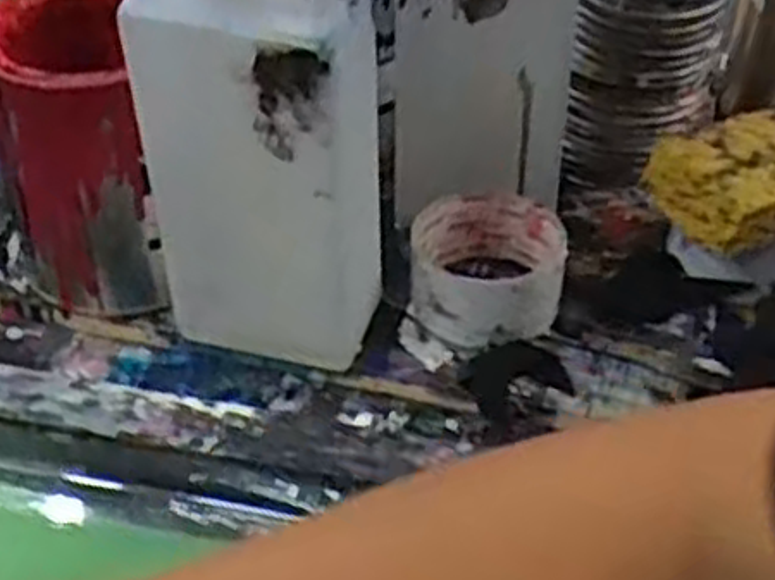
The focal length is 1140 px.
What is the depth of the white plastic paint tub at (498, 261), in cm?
60.6
